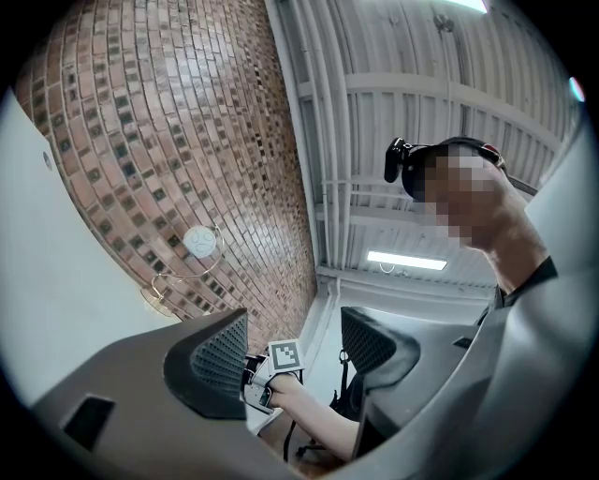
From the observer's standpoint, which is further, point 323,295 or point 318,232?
point 323,295

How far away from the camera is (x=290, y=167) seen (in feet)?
4.353

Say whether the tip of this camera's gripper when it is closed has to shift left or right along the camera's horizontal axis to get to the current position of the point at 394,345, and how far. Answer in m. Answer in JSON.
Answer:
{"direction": "right", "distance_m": 0.033}

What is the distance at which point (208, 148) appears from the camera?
1.855 feet

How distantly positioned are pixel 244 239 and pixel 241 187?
0.344 metres

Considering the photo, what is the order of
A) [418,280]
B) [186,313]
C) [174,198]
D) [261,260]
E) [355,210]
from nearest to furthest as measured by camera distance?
[174,198] → [186,313] → [261,260] → [355,210] → [418,280]

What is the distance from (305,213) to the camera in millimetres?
1863

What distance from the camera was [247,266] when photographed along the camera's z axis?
98.2cm

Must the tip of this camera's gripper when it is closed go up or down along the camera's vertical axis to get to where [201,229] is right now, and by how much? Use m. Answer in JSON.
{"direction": "up", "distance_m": 0.087}

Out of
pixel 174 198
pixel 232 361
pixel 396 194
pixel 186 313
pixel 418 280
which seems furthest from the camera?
pixel 418 280

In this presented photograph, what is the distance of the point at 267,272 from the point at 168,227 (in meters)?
0.874

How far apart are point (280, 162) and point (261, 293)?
117.4 centimetres

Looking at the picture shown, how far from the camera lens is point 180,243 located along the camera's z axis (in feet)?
1.746

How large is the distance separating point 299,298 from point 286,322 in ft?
1.375

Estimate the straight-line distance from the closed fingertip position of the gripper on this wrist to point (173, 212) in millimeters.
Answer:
677

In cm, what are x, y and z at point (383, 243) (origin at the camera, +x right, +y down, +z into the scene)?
(158.3, 10.6, 238.5)

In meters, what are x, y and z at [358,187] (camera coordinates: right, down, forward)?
(0.884, -0.731, 1.886)

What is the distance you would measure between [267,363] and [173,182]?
70.7 cm

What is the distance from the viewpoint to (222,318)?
6.9 cm

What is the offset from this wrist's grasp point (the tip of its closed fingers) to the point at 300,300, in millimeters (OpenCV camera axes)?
(44, 984, 2105)

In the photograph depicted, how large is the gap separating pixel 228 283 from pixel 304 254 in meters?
1.330

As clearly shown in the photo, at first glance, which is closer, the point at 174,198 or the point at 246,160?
the point at 174,198

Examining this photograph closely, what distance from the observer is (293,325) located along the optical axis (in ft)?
6.862

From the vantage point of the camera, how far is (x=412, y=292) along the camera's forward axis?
2.361 metres

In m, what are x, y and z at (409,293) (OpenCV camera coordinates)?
(2.324, 1.173, 2.379)

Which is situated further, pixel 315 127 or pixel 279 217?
pixel 315 127

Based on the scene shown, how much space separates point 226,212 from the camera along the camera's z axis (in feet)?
2.477
